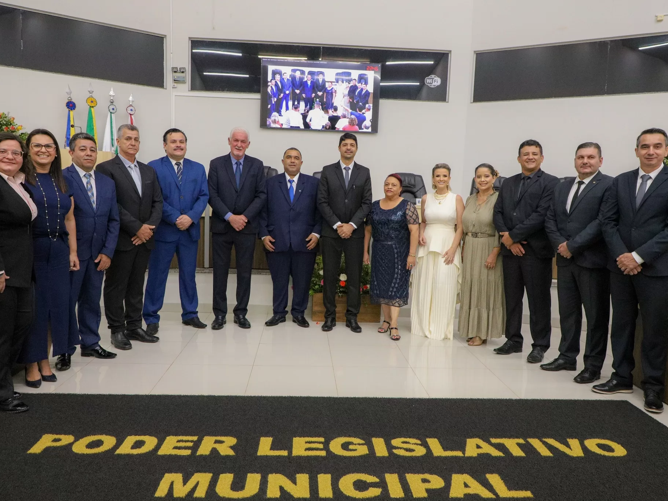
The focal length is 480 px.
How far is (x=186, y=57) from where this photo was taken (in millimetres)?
6465

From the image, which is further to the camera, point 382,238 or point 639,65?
point 639,65

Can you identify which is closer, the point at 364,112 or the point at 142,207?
the point at 142,207

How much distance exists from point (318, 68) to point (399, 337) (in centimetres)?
410

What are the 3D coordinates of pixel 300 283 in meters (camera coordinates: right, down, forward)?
(-0.33, 0.32, 4.62)

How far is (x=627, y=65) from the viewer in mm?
6142

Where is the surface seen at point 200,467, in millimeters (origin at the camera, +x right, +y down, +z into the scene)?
(-561, 911, 2001)

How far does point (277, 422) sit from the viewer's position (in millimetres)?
2455

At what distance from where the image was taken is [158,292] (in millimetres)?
4252

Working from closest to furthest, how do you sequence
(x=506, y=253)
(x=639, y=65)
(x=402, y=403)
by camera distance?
(x=402, y=403), (x=506, y=253), (x=639, y=65)

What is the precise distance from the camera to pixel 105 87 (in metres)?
6.33

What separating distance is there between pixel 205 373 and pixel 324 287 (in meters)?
1.68

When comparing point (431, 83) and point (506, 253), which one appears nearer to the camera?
point (506, 253)

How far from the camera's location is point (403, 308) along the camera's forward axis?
549cm

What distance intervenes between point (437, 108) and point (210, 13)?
11.1 feet

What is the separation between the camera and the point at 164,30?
6412 mm

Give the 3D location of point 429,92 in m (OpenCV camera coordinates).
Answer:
(1.36, -2.25, 6.84)

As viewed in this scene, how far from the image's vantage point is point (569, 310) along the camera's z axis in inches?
138

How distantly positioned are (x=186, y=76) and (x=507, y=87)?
14.4ft

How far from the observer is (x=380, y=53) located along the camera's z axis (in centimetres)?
672

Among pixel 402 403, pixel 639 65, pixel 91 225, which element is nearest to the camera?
pixel 402 403

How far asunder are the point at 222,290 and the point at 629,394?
329 cm

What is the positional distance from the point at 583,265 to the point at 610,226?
0.35m
